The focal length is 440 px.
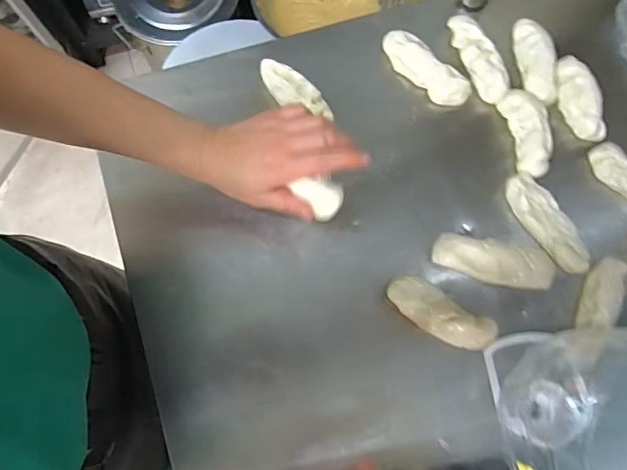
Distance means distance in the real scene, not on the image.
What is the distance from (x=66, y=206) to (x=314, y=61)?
117.3cm

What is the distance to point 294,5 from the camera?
1.02 metres

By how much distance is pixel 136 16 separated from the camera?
1.12 metres

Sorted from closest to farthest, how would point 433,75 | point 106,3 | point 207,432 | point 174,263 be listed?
point 207,432 < point 433,75 < point 174,263 < point 106,3

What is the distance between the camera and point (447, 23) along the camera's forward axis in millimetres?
571

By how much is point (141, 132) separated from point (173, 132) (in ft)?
0.09

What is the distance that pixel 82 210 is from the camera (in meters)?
1.43

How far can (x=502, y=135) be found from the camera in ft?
1.80

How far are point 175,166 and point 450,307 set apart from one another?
0.31 m

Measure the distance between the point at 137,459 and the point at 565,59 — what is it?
0.73m

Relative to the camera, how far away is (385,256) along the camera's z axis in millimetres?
501

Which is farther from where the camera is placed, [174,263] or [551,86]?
[174,263]

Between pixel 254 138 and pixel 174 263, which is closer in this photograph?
pixel 254 138

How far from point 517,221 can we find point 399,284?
0.16 m

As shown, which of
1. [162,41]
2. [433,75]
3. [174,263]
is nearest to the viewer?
[433,75]

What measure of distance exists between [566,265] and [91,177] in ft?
4.59

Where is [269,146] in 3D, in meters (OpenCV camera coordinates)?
(-0.039, -0.080, 0.399)

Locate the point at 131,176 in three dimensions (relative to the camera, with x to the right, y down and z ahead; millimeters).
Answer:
(-243, -78, 589)

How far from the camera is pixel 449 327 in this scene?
0.45 m

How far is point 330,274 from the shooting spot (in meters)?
0.51

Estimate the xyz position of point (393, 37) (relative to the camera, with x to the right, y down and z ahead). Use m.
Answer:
(0.099, -0.244, 0.544)

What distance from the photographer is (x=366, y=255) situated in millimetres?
503

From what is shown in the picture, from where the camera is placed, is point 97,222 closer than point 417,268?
No
